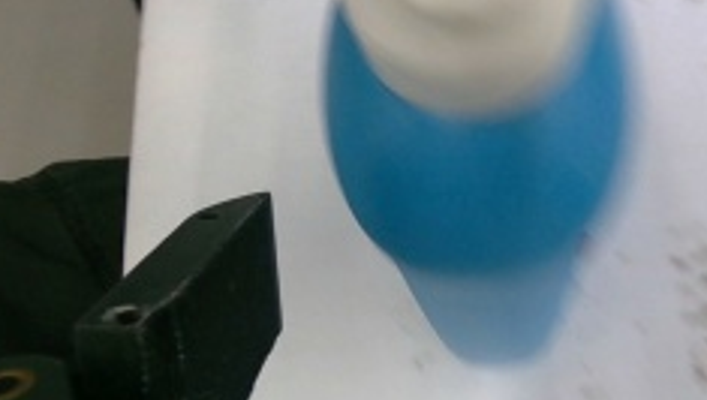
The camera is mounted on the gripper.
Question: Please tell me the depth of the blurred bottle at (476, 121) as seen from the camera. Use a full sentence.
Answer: Seen from the camera, the blurred bottle at (476, 121) lies at a depth of 3.4 inches.

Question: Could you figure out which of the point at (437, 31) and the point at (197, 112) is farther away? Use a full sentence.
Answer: Between the point at (437, 31) and the point at (197, 112), the object deeper in the scene is the point at (197, 112).

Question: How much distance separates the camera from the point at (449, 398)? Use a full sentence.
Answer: In this image, the depth of the point at (449, 398) is roughly 9.6 inches.

